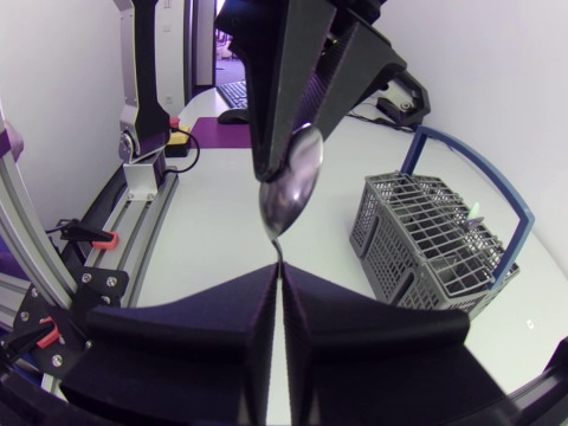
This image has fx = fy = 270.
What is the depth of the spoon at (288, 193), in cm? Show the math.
True size ~ 1.4 cm
Edge pixels: (264, 183), (307, 201)
Size in the image = sqrt((307 - 264)**2 + (201 - 183)**2) = 47 px
Distance = focal length * true size / size in the image = 270 * 1.4 / 47 = 8.0 cm
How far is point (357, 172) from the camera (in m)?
0.629
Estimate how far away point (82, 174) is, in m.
1.418
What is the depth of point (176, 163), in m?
0.596
